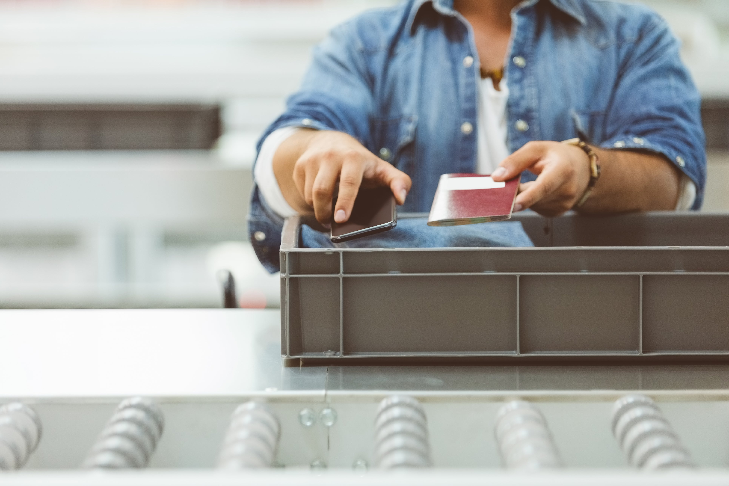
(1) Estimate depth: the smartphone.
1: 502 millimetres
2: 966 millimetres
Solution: 2
